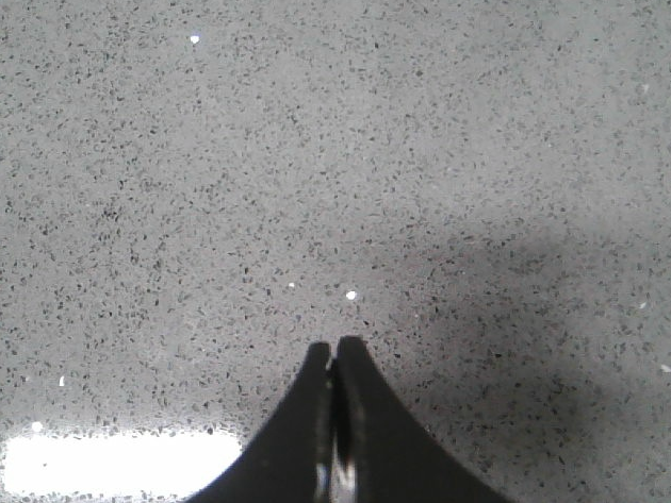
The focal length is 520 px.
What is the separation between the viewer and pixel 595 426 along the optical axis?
0.23 meters

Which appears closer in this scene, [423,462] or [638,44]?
[423,462]

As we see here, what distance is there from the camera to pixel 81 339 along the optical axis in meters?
0.24

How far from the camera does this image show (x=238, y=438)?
23.3cm

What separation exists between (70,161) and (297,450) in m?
0.24

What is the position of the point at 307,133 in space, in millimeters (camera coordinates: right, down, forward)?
(-14, -60, 263)

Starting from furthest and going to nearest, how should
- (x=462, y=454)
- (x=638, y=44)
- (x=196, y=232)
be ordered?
(x=638, y=44) → (x=196, y=232) → (x=462, y=454)

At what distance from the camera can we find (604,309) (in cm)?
24.4

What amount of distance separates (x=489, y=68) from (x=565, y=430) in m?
0.18

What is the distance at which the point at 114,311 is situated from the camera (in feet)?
0.81

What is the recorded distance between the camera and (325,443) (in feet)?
0.26

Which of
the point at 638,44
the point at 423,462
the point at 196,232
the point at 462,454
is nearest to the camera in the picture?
the point at 423,462

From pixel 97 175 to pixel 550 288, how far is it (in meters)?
0.23

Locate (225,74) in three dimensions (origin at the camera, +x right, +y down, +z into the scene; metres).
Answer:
(-0.057, -0.092, 0.271)

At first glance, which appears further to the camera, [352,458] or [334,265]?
[334,265]

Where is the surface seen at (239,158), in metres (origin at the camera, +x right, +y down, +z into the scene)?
(-0.048, -0.046, 0.261)

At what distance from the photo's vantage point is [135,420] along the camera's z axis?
235 millimetres

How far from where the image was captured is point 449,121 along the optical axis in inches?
10.41

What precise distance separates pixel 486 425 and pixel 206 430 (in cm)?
12.3

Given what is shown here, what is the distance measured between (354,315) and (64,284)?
5.38 inches

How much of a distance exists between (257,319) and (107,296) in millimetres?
71

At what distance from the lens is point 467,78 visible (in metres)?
0.27

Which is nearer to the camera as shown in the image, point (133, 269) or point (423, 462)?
point (423, 462)
